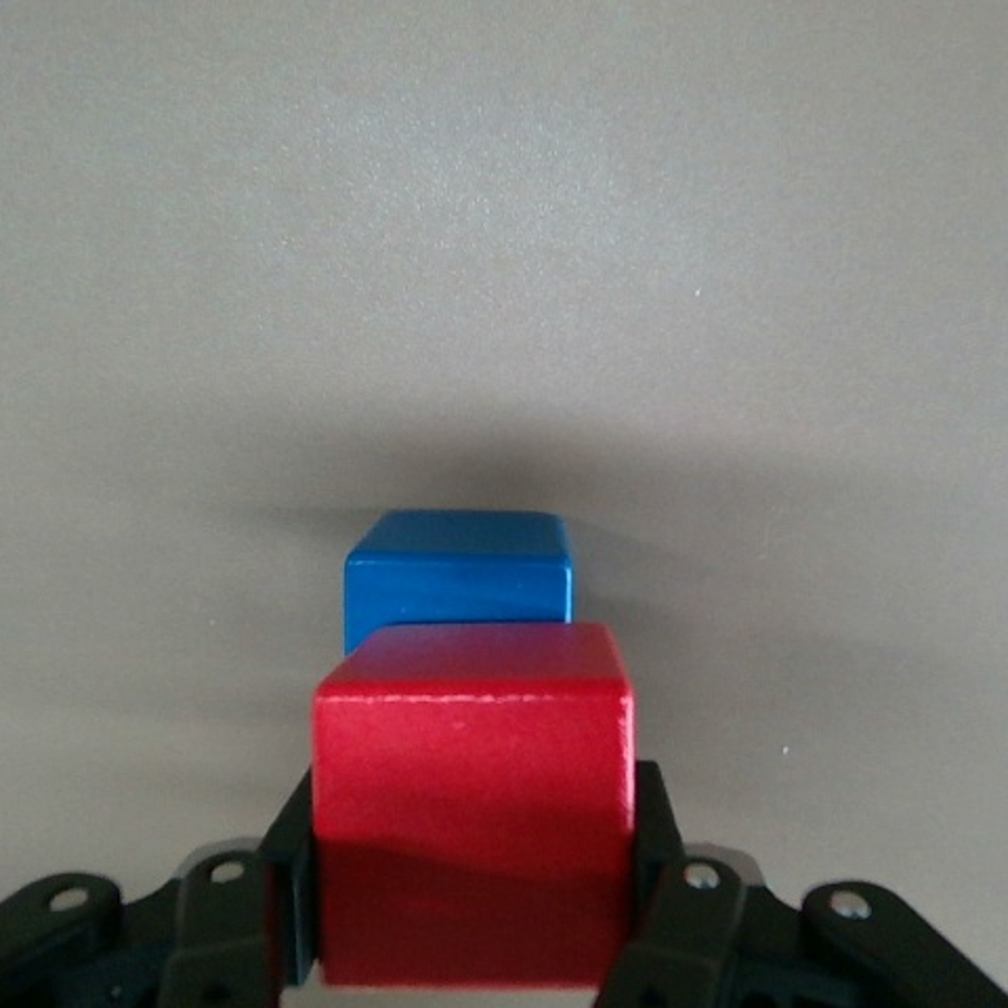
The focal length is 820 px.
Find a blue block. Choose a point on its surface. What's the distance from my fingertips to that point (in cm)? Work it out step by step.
Where the fingertips would meet: pixel (491, 803), depth ≈ 16.4 cm
Blue block: pixel (425, 565), depth ≈ 17.4 cm
Ahead = object depth - fingertip depth = 17.4 - 16.4 = 1.0 cm
Right of the fingertips ≈ -1.5 cm
Down from the fingertips ≈ -4.7 cm
Total distance = √(ahead² + right² + down²) = √(1.0² + (-1.5)² + (-4.7)²) = 5.0 cm
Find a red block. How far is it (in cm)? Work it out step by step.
Pixel: (471, 778)
Edge pixels: (316, 806), (633, 806)
Span in the image = 633 - 316 = 317 px
Physical span ≈ 5.0 cm
Distance from the camera = focal length · physical span / span in the image = 820 · 5.0 / 317 = 12.9 cm
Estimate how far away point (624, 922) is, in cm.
12.9
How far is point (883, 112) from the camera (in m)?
0.202
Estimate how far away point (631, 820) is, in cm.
13.0
